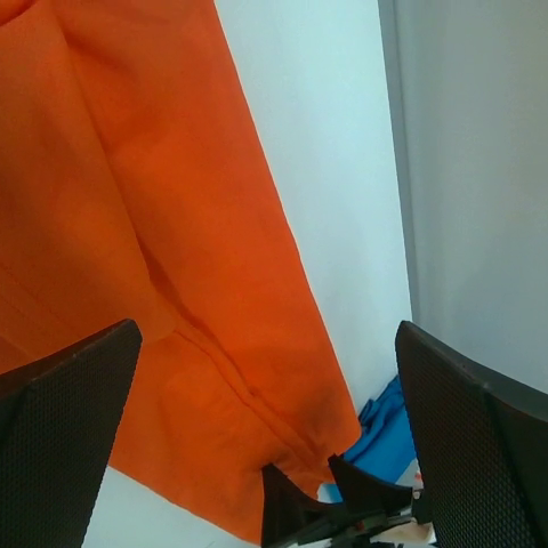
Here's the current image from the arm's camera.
> Find the left/right offset of the orange cloth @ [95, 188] relative to the tips of the gripper. A rough figure will do. Tell me briefly.
For the orange cloth: 8 cm left.
> The orange cloth: how far in front of the fingers, along the direction the hand points? A rough figure will do. Tell me briefly.
8 cm more.
